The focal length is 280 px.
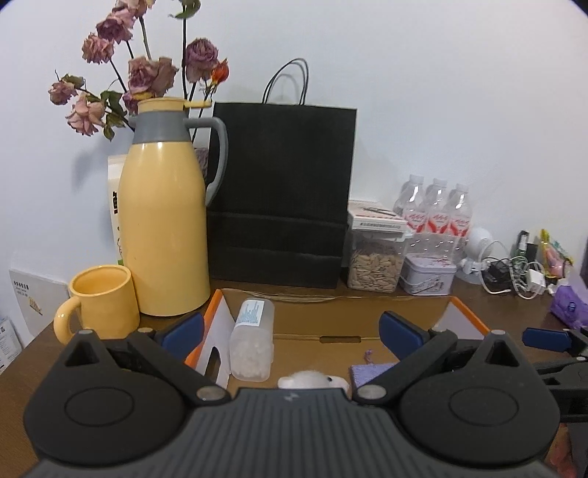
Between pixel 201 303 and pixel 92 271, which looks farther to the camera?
pixel 201 303

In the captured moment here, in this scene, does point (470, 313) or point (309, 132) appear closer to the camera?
point (470, 313)

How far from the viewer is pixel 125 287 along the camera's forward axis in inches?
12.12

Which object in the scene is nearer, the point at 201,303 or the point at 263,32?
the point at 201,303

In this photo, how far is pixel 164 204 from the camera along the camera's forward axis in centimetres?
33.0

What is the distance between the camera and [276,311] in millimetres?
342

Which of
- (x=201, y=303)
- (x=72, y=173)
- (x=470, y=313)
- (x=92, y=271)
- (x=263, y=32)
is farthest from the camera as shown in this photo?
(x=72, y=173)

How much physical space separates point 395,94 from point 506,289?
0.534 m

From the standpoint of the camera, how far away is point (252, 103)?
1.411ft

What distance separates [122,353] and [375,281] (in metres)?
0.472

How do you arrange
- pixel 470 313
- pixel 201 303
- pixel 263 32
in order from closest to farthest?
pixel 470 313, pixel 201 303, pixel 263 32

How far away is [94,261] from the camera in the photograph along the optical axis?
25.13 inches

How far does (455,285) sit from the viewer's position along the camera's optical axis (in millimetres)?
545

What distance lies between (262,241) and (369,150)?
29.8cm

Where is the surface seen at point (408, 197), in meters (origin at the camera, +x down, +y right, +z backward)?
(-0.106, 0.254, -0.554)

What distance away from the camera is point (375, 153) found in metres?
0.547

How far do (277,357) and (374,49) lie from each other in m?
0.615

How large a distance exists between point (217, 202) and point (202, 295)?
17.1 cm

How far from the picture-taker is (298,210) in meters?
0.476

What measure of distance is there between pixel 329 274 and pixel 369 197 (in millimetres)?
202

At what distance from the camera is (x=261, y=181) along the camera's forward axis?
1.529ft

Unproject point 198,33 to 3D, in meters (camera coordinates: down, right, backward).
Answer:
(-0.476, -0.210, -0.454)

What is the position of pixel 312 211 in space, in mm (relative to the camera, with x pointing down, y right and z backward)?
(-59, 35, -473)
